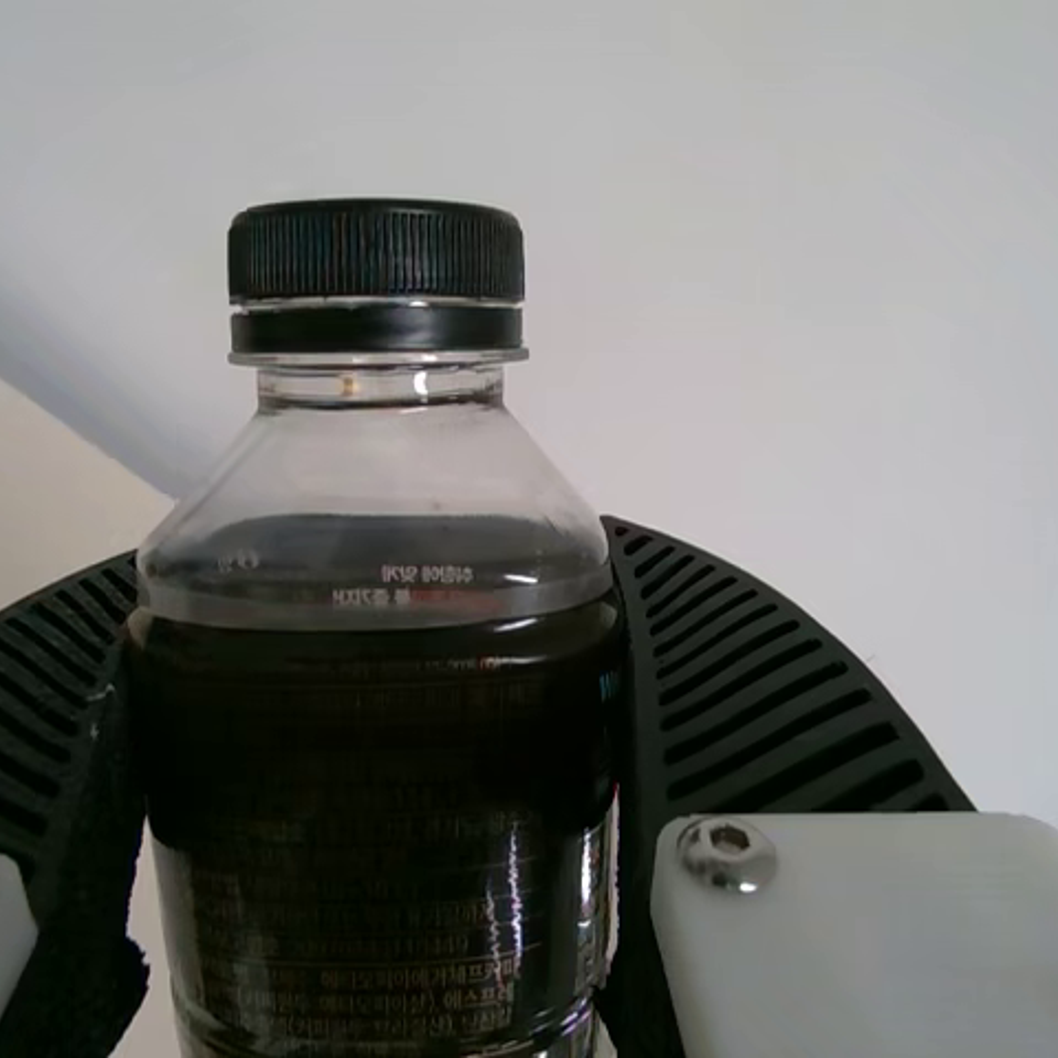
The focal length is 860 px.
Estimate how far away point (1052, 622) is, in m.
0.841
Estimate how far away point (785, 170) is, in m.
0.585
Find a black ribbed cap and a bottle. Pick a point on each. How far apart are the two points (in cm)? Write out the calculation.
Black ribbed cap: pixel (333, 247), depth ≈ 9.5 cm
Bottle: pixel (378, 638), depth ≈ 8.7 cm
Difference in the image plane ≈ 4.2 cm
Depth difference = 9.5 − 8.7 = 0.8 cm
Total distance = √(difference in the image plane² + depth difference²) = √(4.2² + 0.8²) = 4.3 cm
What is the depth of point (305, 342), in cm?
9.8
